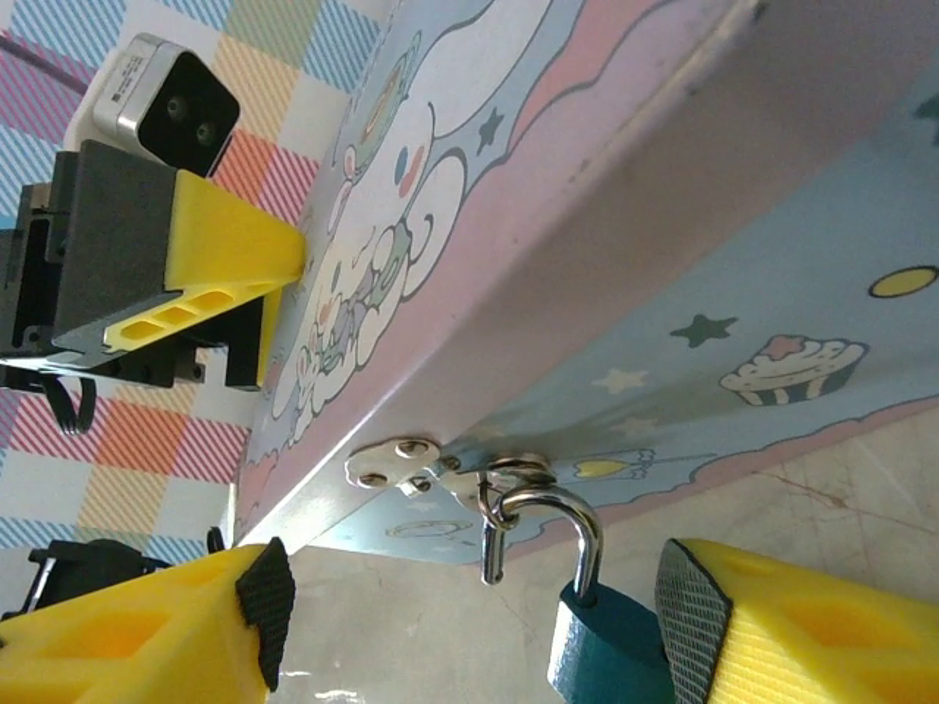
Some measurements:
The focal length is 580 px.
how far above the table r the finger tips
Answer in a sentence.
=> I'd estimate 2 in.
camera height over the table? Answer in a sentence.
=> It's 4 in up.
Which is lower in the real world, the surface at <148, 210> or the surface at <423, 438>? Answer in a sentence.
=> It's the surface at <423, 438>.
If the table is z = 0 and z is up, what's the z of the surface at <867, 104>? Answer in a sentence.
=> Its height is 2 in.
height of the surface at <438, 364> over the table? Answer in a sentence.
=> Its height is 3 in.
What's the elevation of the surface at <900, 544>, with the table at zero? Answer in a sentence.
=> It's 0 in up.
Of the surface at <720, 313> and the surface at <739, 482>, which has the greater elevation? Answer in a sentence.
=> The surface at <720, 313> is higher.
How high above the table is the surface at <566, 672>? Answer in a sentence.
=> Its height is 1 in.
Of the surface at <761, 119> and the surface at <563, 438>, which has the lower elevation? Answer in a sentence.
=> It's the surface at <563, 438>.
